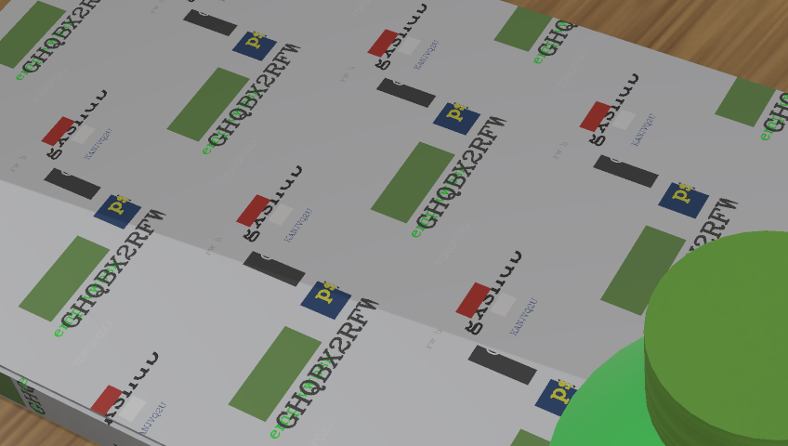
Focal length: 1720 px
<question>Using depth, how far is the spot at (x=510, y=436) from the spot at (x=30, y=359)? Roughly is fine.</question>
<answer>101 mm</answer>
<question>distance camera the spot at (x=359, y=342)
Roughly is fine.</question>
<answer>344 mm</answer>
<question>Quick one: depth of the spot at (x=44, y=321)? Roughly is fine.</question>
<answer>358 mm</answer>
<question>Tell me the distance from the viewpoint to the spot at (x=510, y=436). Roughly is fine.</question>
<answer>327 mm</answer>
